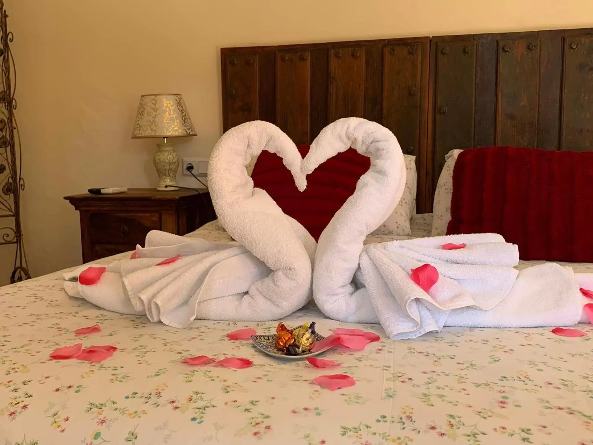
Question: Estimate the real-world distance between the surface at (382,197) and the white pillow at (444,195). Answer in metres.
Answer: 0.80

Question: The towel folded into swan at (394,263) is how far from the table lamp at (165,127) in metres?
Answer: 1.42

Question: Which sits closer to the camera, the table lamp or the decorative ceramic plate at (277,353), in this frame?
Answer: decorative ceramic plate

Question: Is the towel folded into swan at (394,263) less than 2.4 meters out from the lens?
Answer: Yes

Question: How far is the decorative ceramic plate at (277,353) located from the red velvet pillow at (318,186) in metres?
Answer: 1.03

Question: What's the z-distance of the white pillow at (444,195) from the camera in metres?
Answer: 2.57

